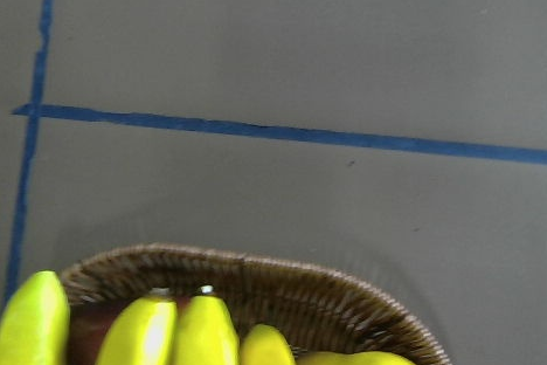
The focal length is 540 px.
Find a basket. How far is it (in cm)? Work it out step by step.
Pixel: (323, 309)
Edge pixels: (93, 256), (447, 355)
Apparent size = sqrt((447 - 93)^2 + (355 - 256)^2) = 368 px
Real size: about 23.3 cm
Depth = focal length * real size / apparent size = 540 * 23.3 / 368 = 34.2 cm
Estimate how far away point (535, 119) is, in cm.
38.1
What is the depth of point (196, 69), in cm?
40.4
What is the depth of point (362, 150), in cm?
38.9
